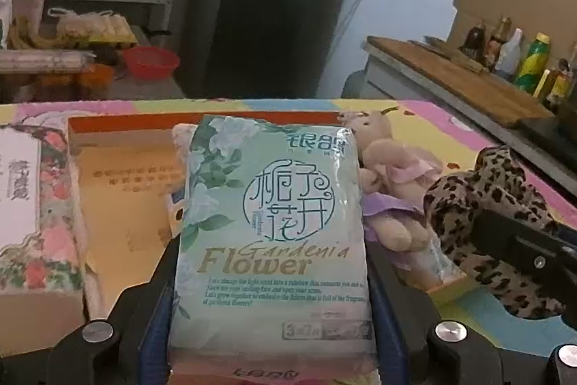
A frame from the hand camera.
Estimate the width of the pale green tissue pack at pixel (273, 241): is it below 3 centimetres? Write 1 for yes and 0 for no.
0
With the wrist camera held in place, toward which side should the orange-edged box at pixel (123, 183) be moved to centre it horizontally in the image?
right
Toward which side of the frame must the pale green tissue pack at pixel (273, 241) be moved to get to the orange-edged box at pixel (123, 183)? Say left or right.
left
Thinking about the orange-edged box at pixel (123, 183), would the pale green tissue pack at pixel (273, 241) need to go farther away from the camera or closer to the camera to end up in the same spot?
farther
